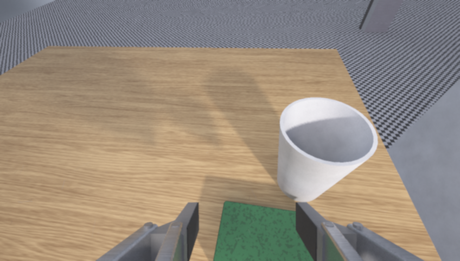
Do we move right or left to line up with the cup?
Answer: right
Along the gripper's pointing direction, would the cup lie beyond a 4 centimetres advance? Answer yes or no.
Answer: yes
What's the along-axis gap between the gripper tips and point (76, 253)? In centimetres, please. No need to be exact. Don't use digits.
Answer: six centimetres
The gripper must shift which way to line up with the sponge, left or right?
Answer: right
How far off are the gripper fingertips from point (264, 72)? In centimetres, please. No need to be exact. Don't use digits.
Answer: thirty-four centimetres
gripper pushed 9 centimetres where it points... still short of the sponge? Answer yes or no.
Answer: no
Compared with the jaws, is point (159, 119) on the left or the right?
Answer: left
